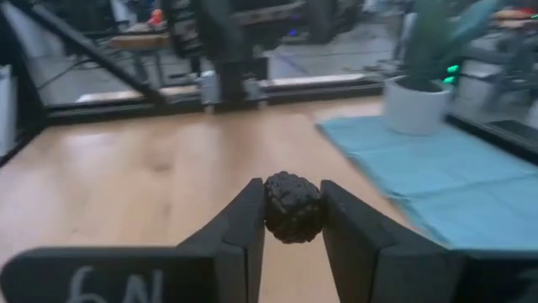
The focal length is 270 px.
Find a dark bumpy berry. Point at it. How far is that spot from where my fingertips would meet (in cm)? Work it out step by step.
Where the fingertips would meet: at (294, 196), depth ≈ 10.9 cm
Dark bumpy berry: at (294, 205), depth ≈ 9.7 cm
Forward = object depth − fingertip depth = 9.7 − 10.9 = -1.2 cm
Right of the fingertips ≈ -0.1 cm
Down from the fingertips ≈ 0.1 cm
Total distance = √(forward² + right² + down²) = √((-1.2)² + (-0.1)² + 0.1²) = 1.2 cm
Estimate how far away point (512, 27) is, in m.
2.567
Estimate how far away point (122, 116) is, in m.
0.524
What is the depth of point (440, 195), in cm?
31.5
